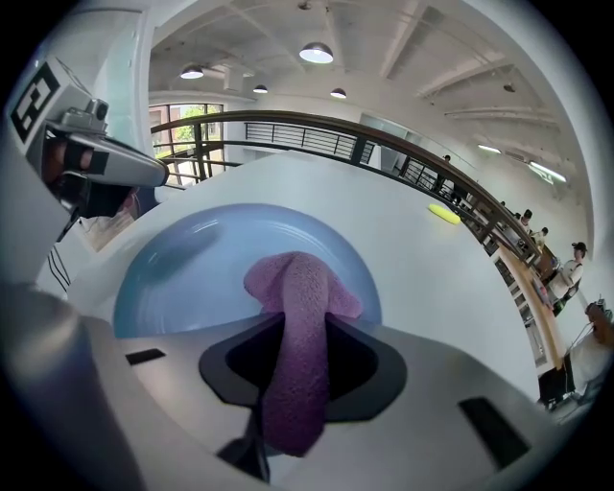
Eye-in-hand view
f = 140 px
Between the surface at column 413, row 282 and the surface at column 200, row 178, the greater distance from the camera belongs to the surface at column 200, row 178.
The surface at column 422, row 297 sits 18.0 cm from the camera.
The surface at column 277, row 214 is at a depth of 21.5 cm.
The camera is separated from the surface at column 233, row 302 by 14.0 cm.
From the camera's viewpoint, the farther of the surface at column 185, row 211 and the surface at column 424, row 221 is the surface at column 424, row 221.
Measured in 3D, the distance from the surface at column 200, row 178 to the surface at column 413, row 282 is 178.7 cm.
